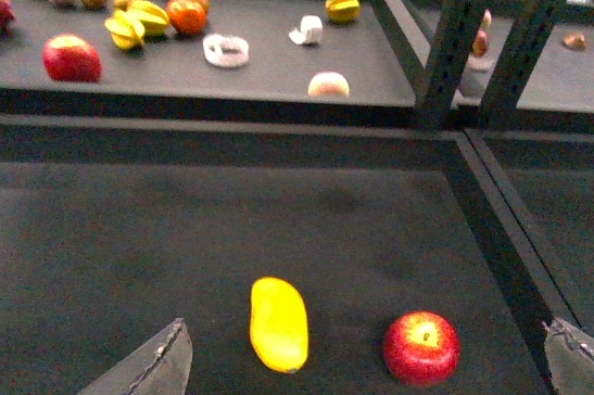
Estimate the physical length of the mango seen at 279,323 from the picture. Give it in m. 0.108 m
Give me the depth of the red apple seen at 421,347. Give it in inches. 17.5 in
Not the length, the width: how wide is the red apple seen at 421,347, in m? 0.080 m
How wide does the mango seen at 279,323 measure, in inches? 2.5 in
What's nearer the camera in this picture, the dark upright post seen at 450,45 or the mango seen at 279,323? the mango
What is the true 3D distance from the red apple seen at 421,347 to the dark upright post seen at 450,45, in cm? 44.8 cm
